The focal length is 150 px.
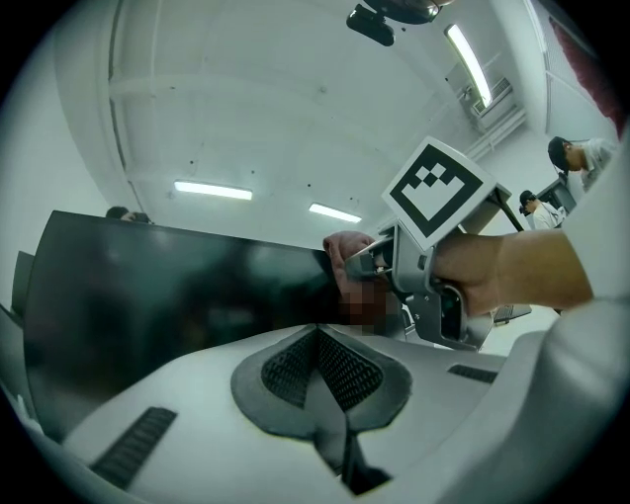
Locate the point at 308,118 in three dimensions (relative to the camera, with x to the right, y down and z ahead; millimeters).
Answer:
(-96, -1849, 1637)

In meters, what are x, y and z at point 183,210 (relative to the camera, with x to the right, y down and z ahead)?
(-2.725, -0.850, 2.439)

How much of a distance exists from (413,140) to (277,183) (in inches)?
100.59

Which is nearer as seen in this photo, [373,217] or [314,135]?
[314,135]

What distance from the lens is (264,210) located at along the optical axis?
9.818 feet

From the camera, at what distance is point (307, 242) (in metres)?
3.982

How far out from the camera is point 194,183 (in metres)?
1.610

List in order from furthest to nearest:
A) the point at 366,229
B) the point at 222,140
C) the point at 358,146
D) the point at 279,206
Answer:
the point at 366,229 → the point at 279,206 → the point at 358,146 → the point at 222,140

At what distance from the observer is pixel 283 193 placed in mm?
2734

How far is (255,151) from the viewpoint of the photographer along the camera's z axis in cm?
195.1

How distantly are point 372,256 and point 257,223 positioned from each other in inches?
134.42

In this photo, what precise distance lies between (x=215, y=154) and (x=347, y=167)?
87.80 inches

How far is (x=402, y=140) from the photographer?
195.1 centimetres

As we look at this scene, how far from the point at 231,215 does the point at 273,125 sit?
1978mm

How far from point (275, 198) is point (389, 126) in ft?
7.765

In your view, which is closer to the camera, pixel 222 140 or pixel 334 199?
pixel 222 140

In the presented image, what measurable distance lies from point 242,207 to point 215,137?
1394 millimetres

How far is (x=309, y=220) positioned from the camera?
3.553 m

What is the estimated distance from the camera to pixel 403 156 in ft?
7.287

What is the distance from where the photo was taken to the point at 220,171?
2069 mm

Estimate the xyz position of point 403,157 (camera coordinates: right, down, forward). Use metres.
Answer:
(1.621, -1.744, 2.236)

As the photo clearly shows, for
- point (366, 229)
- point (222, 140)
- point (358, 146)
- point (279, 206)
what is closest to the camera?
point (222, 140)
